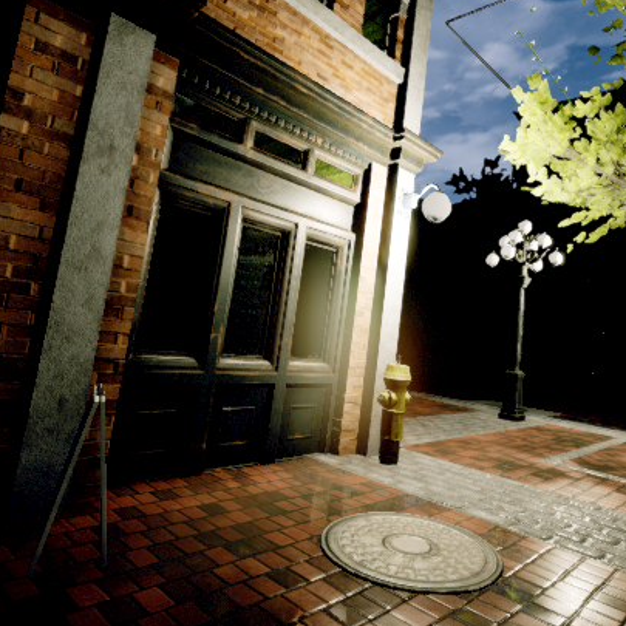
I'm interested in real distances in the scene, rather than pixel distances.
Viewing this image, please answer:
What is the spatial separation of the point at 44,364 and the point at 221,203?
1.78m

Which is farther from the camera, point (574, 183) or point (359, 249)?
point (359, 249)

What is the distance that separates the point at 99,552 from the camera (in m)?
2.83

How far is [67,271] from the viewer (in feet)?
10.5

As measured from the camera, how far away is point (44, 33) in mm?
3220

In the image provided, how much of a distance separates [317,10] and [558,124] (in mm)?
2487

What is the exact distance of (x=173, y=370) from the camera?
405 centimetres

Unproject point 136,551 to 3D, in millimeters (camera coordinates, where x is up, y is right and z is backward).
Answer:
(-1209, -879, -2848)

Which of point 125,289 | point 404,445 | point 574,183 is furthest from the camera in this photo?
point 404,445

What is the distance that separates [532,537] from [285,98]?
3926 mm

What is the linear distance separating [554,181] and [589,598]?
3396mm

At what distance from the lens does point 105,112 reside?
325 centimetres

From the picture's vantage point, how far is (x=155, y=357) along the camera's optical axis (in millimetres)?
3967

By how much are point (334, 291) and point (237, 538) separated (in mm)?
2684

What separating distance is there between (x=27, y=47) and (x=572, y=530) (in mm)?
4819

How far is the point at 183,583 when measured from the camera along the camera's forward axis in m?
2.55

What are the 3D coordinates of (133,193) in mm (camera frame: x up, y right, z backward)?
(842, -1213, -3564)

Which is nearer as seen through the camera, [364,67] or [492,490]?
[492,490]

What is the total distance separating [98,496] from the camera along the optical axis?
3592mm

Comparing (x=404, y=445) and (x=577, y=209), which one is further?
(x=577, y=209)

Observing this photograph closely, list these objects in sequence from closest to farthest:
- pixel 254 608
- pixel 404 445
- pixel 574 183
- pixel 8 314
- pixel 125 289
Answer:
pixel 254 608 < pixel 8 314 < pixel 125 289 < pixel 574 183 < pixel 404 445

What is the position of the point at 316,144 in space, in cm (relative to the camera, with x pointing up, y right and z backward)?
(166, 5, -473)

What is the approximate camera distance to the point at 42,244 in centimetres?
334
